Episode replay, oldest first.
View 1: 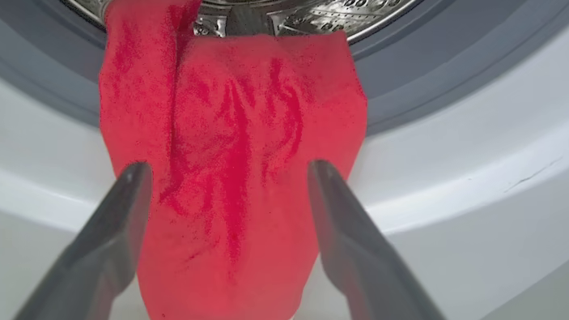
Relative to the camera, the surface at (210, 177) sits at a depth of twenty-two centimetres.
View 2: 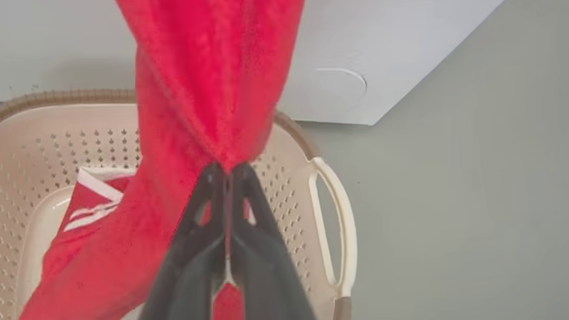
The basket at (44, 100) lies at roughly thirty-one centimetres from the camera.
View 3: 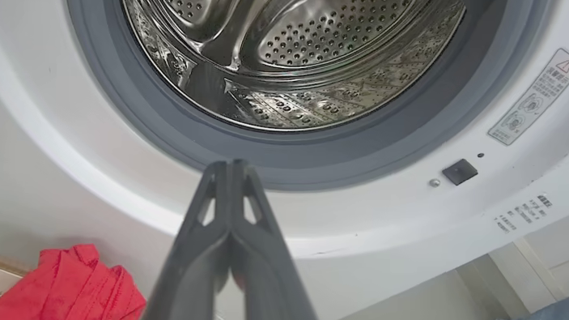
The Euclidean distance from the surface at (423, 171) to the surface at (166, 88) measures twenty-six centimetres.
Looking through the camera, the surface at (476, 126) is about thirty-five centimetres away.
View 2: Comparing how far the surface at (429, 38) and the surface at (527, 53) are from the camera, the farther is the surface at (527, 53).
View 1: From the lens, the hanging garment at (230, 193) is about twenty-three centimetres away.
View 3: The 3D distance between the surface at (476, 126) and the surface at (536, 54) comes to seven centimetres.
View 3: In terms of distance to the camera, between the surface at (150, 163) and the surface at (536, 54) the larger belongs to the surface at (150, 163).
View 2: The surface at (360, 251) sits fifty-one centimetres from the camera.
